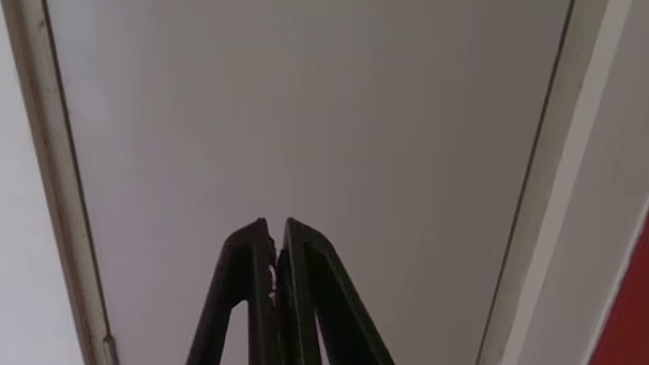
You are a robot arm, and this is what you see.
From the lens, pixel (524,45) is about 74.2cm away.
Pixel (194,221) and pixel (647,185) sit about 49.0cm from each other.
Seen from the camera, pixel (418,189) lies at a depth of 82.0cm.
